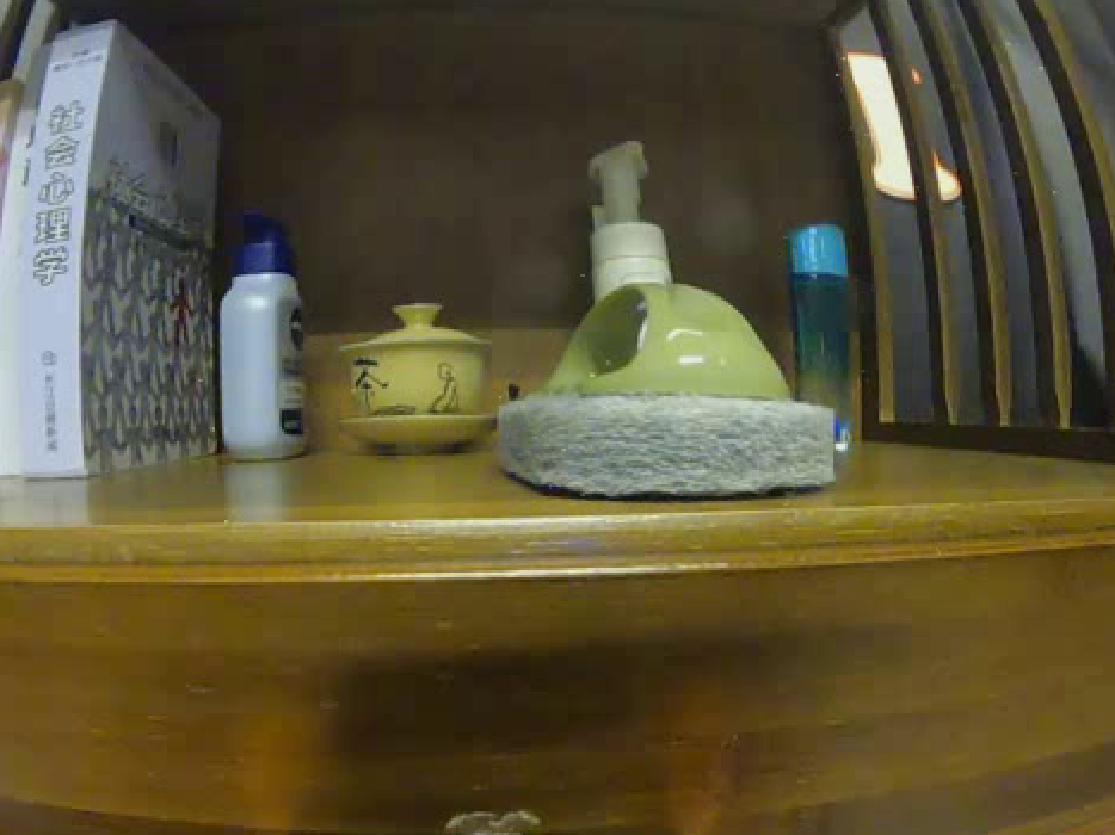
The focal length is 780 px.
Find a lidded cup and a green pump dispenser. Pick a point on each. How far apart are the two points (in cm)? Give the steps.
Lidded cup: at (414, 368), depth: about 35.9 cm
Green pump dispenser: at (631, 251), depth: about 39.1 cm
Difference across the image: about 14.1 cm
Depth difference = 39.1 - 35.9 = 3.2 cm
Total distance = sqrt(difference across the image^2 + depth difference^2) = sqrt(14.1^2 + 3.2^2) = 14.5 cm
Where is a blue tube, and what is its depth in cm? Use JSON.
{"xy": [820, 304], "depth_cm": 38.1}
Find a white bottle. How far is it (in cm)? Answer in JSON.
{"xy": [259, 351], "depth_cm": 35.5}
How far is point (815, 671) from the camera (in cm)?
13.5
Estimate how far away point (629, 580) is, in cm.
13.1
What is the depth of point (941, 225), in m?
0.356
